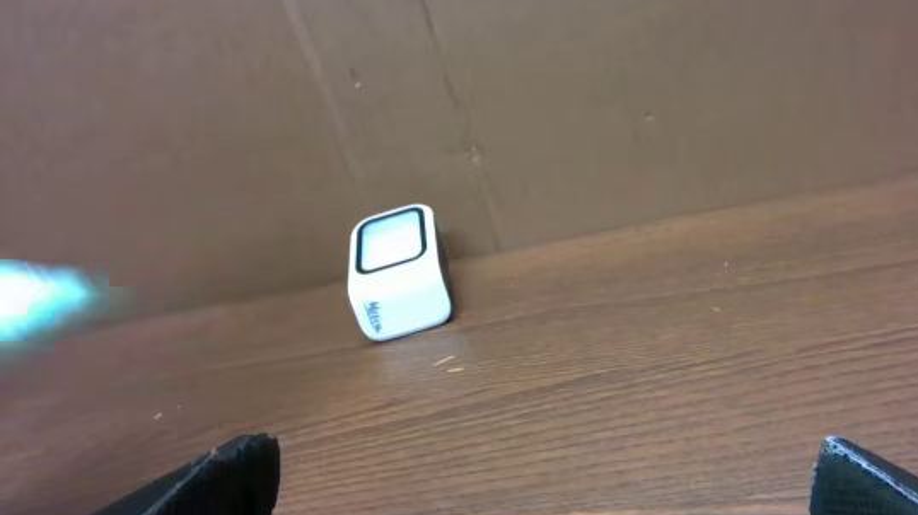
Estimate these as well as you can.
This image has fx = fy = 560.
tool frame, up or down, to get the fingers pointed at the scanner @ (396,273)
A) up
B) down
B
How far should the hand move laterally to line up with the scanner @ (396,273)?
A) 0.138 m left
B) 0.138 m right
A
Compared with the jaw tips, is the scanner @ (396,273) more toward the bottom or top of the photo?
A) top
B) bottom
A
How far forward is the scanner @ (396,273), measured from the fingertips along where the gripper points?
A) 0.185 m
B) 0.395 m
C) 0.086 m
B
